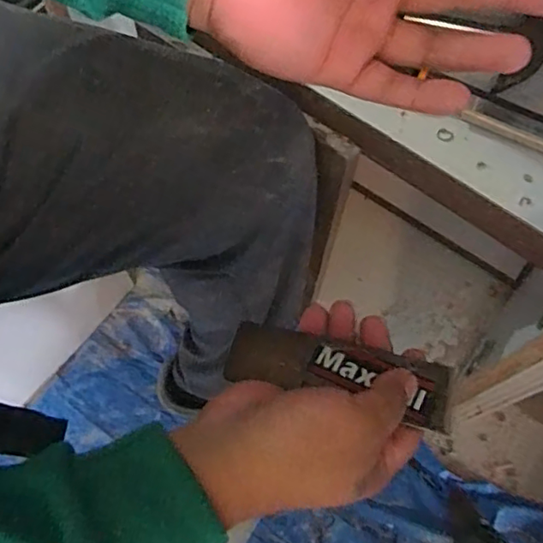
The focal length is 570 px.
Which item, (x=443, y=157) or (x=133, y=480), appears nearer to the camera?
(x=133, y=480)

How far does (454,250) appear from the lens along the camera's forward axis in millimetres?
843

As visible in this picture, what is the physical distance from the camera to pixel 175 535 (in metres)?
0.242

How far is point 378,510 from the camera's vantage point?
0.773m

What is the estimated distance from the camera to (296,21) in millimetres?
251

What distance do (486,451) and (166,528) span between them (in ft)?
2.330

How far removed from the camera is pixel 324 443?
10.44 inches

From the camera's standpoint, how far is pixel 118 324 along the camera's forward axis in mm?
889

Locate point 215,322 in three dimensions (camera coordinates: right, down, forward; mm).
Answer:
(-56, 51, 568)

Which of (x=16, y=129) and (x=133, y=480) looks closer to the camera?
(x=133, y=480)

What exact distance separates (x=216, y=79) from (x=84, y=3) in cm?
14.3

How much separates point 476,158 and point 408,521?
54.2 centimetres

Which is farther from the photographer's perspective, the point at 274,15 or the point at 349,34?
the point at 349,34

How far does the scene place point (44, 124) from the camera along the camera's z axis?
33.9 cm

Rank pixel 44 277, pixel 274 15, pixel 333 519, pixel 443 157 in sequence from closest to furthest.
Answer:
pixel 274 15 → pixel 44 277 → pixel 443 157 → pixel 333 519

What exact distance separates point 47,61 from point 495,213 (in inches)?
12.73

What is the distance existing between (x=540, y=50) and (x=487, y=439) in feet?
1.908

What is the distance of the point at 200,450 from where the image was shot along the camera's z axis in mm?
265

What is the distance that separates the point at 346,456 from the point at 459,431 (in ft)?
2.116

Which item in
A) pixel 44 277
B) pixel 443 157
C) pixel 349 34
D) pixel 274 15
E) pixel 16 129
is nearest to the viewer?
pixel 274 15

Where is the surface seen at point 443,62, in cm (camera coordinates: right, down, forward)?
(8.2, -9.9, 27.1)

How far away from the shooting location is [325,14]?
260 mm

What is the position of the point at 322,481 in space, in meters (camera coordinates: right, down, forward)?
(0.024, 0.098, 0.265)
